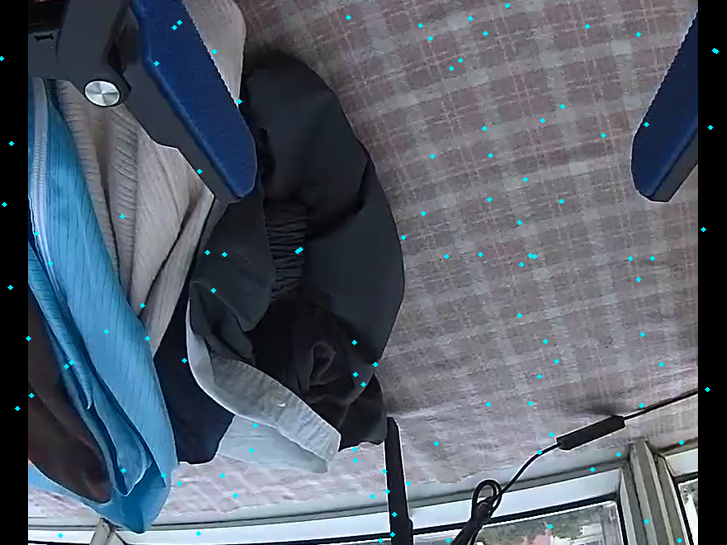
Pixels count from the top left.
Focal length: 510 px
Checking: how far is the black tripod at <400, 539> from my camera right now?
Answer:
about 429 mm
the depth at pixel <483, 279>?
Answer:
about 395 mm
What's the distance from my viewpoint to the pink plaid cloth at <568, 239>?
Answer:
about 360 mm
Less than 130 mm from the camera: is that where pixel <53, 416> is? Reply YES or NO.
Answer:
NO
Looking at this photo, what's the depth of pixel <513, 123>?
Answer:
about 323 mm
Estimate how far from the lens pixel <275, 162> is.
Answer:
about 313 mm
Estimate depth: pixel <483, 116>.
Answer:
about 326 mm
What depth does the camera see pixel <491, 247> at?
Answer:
about 378 mm
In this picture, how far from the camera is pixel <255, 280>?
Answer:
about 289 mm
